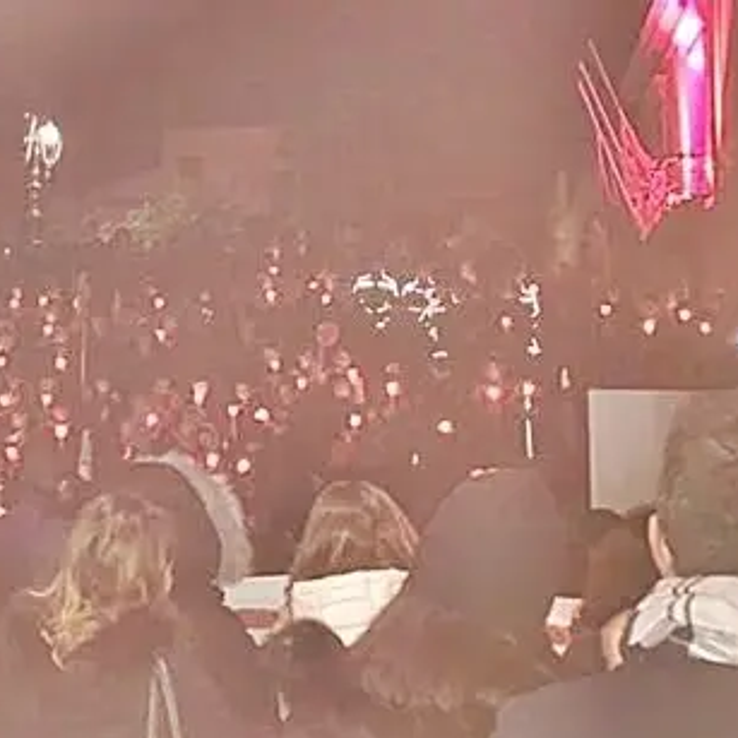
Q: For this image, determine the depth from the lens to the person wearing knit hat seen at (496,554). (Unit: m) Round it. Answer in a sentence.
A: The person wearing knit hat seen at (496,554) lies at roughly 5.0 metres from the camera.
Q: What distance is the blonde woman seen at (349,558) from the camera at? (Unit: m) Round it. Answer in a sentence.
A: The scene depth at the blonde woman seen at (349,558) is 4.9 metres.
